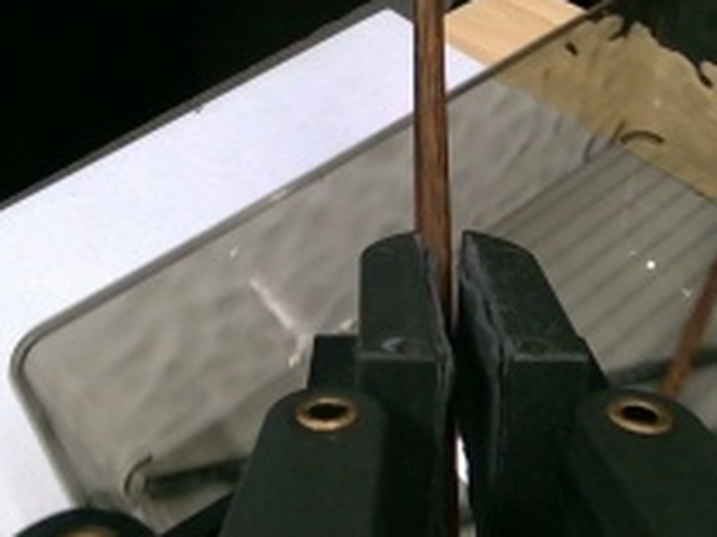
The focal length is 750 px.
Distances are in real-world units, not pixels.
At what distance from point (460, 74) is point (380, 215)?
164 millimetres

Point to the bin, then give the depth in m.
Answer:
[149,325], 0.217 m

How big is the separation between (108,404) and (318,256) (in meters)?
0.079

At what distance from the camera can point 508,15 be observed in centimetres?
42.5

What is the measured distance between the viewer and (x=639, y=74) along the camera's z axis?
0.304 metres

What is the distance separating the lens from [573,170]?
12.31 inches

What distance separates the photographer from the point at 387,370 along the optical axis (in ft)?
0.244

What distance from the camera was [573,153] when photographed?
30.8cm

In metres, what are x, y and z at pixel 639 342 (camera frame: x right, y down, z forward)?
(0.096, 0.025, 0.255)

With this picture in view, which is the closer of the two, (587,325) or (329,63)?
(587,325)

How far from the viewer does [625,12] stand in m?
0.272

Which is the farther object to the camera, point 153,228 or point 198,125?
point 198,125

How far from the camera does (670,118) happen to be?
31.0cm

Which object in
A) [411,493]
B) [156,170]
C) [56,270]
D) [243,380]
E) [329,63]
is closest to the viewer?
[411,493]

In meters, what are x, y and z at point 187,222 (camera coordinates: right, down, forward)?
(-0.074, -0.020, 0.324)

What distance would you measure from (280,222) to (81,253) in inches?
5.26

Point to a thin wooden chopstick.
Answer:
(429, 46)

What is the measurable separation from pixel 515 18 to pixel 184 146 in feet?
0.666

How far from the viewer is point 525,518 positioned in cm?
7.5
